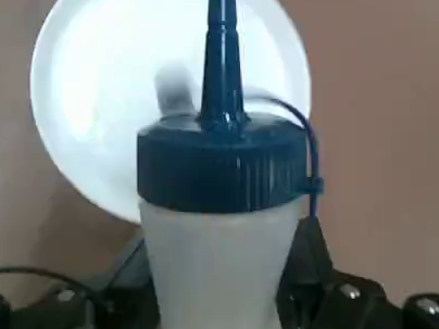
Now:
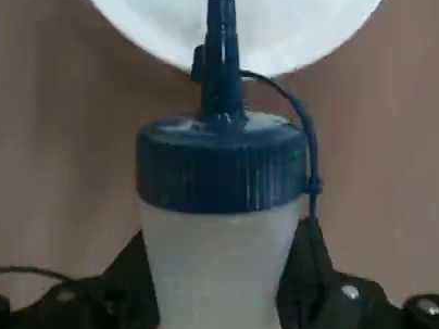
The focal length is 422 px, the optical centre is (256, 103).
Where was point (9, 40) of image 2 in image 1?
[1, 221]
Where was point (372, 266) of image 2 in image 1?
out of view
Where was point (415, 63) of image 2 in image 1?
[346, 200]
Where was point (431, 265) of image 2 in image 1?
out of view
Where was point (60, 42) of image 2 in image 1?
[43, 218]
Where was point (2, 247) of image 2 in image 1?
out of view
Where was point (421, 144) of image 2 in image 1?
[369, 273]
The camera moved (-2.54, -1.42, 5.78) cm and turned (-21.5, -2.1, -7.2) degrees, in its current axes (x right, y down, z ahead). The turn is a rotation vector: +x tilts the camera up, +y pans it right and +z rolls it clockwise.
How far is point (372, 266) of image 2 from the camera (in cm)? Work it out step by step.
In image 1: out of view, so can't triangulate
Depth ≈ 31.8 cm
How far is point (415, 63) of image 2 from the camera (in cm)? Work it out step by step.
In image 1: (346, 200)
Lens distortion: small
With the camera's turn undone = (346, 200) rotated by (21.5, 2.1, 7.2) degrees = (358, 51)
Parallax in x = 358 - 415 = -57 px
Pixels from centre = 358 - 256 = 102 px
Depth = (focal length * move right - pixels from centre * move ahead) / parallax = (422 * (-2.54) - 102 * 5.78) / (-57) = (-1071.88 - 589.56) / (-57) = -1661.44 / (-57) = 29.1 cm
